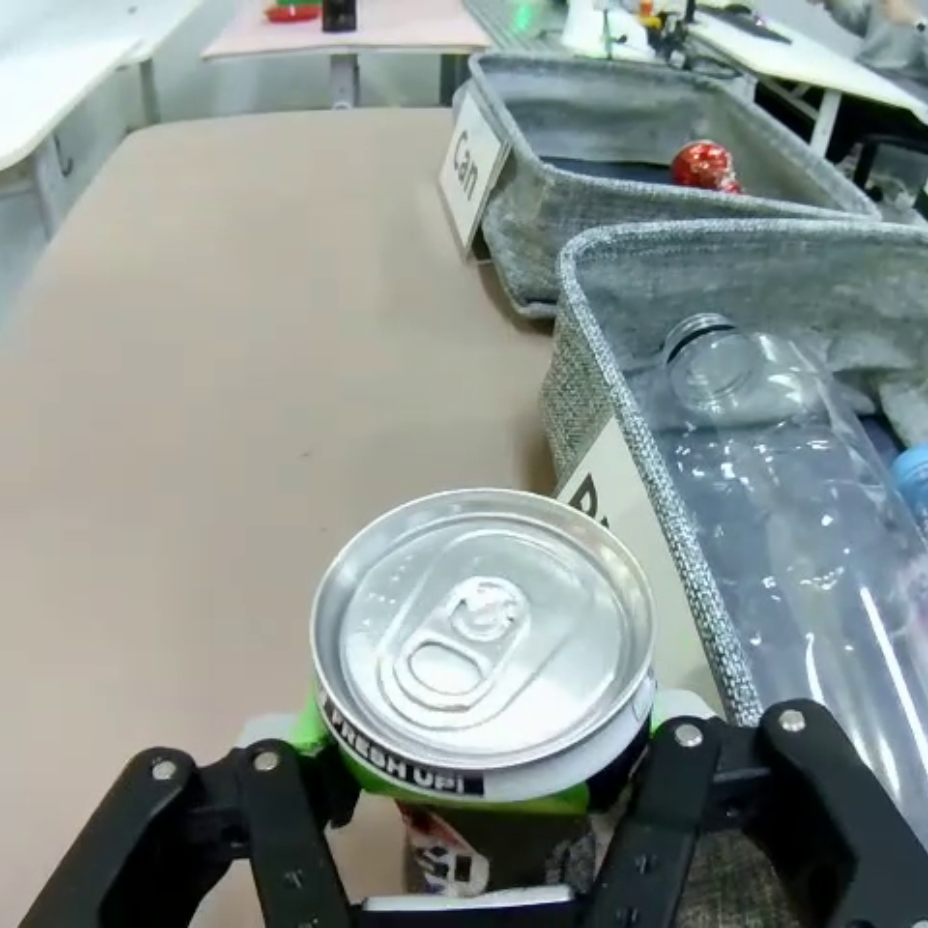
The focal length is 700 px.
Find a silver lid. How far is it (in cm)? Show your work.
Location: (484, 623)
Edge pixels: (312, 629), (652, 629)
Apparent span = 652 - 312 = 340 px
Actual span: about 5.6 cm
Depth = focal length * actual span / apparent span = 700 * 5.6 / 340 = 11.5 cm
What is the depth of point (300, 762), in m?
0.105
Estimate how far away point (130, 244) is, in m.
0.436
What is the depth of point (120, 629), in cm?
24.3
